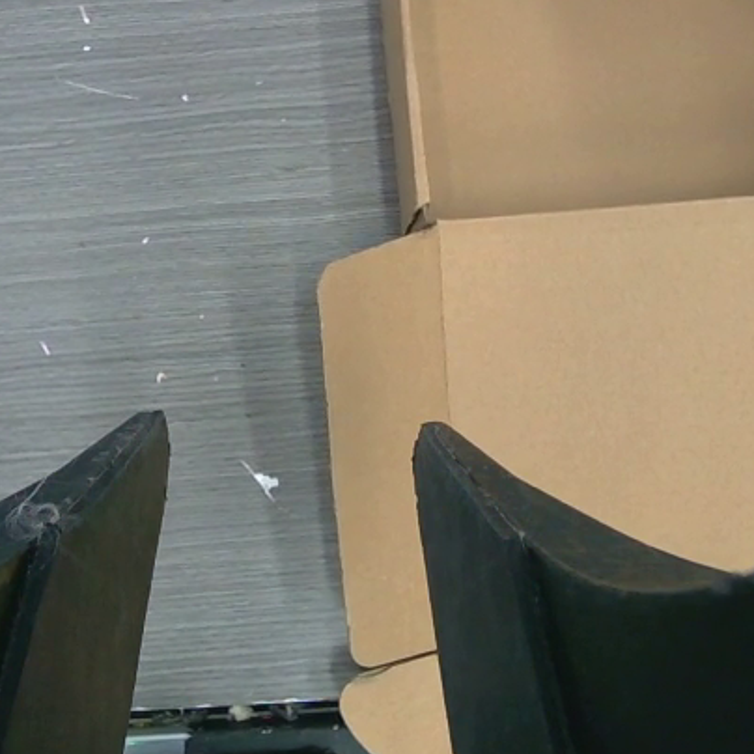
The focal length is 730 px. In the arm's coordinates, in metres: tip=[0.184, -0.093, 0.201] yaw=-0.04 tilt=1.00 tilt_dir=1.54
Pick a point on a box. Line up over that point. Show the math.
Box: pixel (669, 361)
Going straight down, the gripper lands at: (290, 427)
Offset right in the image: about 0.153 m
Offset up in the image: about 0.027 m
Image right, in the arm's axes = (cos(yaw), sin(yaw)) = (cos(-0.04), sin(-0.04)) = (0.999, -0.040)
Image up, in the arm's axes = (-sin(yaw), cos(yaw)) = (0.040, 0.999)
Move = offset right * image right + offset up * image up = 0.153 * (0.999, -0.040) + 0.027 * (0.040, 0.999) = (0.154, 0.021) m
Target = tip + move = (0.184, -0.093) + (0.154, 0.021) = (0.338, -0.072) m
Distance to move = sqrt(0.154^2 + 0.021^2) = 0.155 m
Lined up before the move (within 0.02 m)? 0.155 >= 0.02, so no
